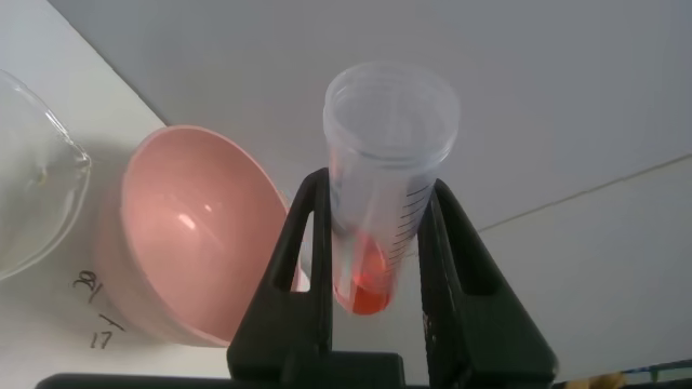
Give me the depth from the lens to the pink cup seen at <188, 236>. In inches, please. That's 10.4 inches.
